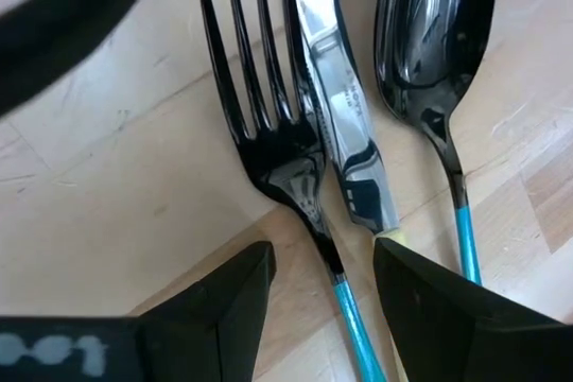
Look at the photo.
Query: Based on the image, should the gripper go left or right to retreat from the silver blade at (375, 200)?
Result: left
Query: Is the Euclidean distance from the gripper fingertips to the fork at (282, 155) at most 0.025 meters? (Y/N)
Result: N
